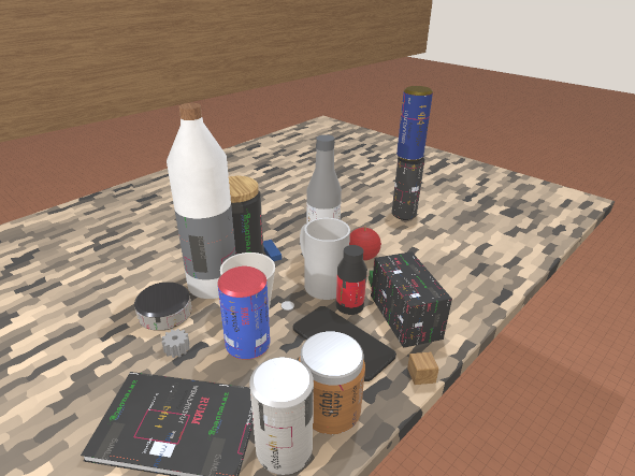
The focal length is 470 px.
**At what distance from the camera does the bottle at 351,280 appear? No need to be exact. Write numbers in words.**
Seventy-one centimetres

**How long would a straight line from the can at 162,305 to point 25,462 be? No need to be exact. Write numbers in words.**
Twenty-six centimetres

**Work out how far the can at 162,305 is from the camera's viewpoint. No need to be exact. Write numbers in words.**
Seventy centimetres

